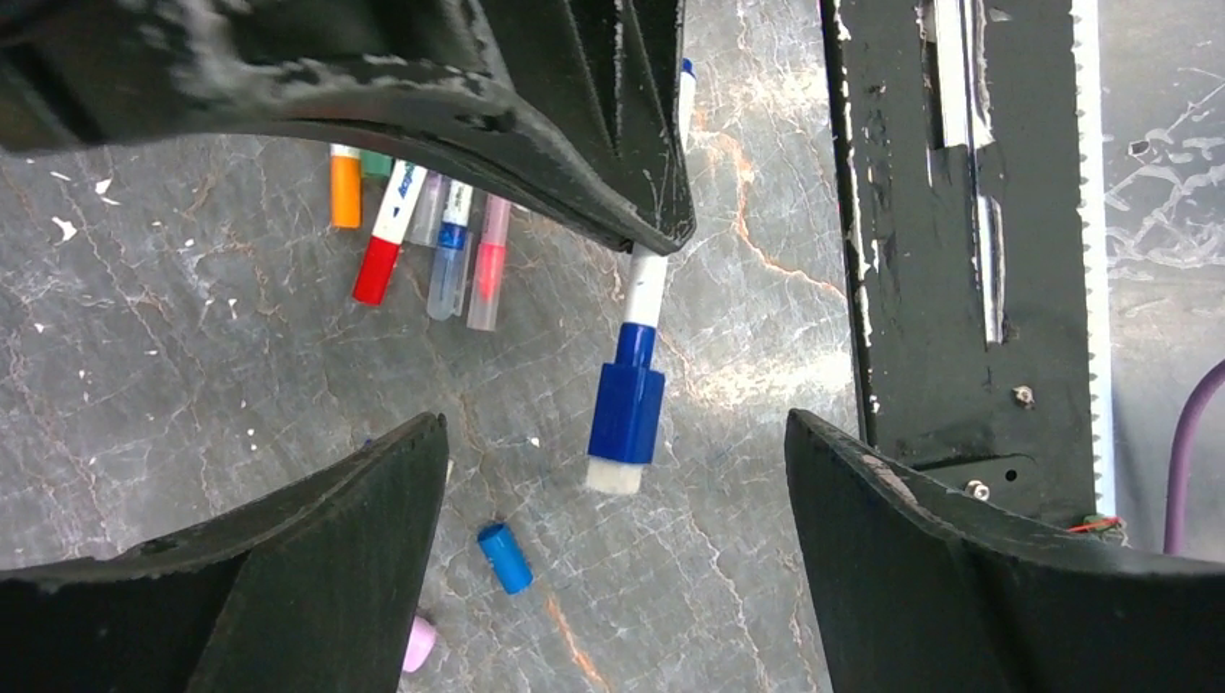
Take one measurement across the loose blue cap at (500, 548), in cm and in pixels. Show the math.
Physical span ≈ 3.4 cm
Edge pixels: (488, 524), (522, 589)
Span in the image = √((522 - 488)² + (589 - 524)²) = 73 px
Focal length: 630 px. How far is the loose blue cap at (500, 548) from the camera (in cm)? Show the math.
Distance = focal length × physical span / span in the image = 630 × 3.4 / 73 = 29.3 cm
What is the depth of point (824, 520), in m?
0.119
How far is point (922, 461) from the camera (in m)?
0.315
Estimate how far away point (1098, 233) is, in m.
0.306
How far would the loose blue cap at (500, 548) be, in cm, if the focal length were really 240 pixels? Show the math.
Distance = focal length × physical span / span in the image = 240 × 3.4 / 73 = 11.2 cm
